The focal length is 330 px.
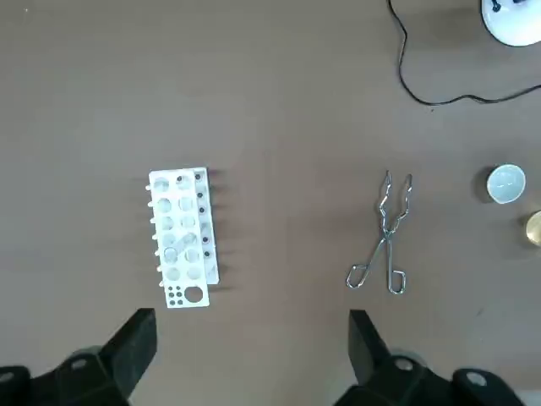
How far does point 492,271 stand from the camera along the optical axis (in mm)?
617

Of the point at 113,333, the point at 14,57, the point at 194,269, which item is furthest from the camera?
the point at 113,333

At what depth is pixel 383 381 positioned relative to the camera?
0.289 feet

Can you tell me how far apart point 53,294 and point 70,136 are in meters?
0.312

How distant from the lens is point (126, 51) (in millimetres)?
557

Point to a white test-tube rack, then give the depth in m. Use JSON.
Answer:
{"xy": [183, 237], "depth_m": 0.516}

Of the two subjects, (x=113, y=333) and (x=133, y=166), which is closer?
(x=133, y=166)

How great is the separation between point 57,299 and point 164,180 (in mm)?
368

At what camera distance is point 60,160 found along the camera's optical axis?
23.36 inches

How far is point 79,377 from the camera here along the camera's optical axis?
9.0cm

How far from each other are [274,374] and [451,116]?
594 mm

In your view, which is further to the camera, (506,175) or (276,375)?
(276,375)

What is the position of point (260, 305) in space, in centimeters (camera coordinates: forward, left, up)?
(63.8, 2.2, -19.1)

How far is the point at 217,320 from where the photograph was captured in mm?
645

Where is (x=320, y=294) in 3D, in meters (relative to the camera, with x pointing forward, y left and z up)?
(0.631, -0.094, -0.168)

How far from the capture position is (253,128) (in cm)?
57.7

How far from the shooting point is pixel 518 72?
21.76 inches

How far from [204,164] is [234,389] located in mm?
462
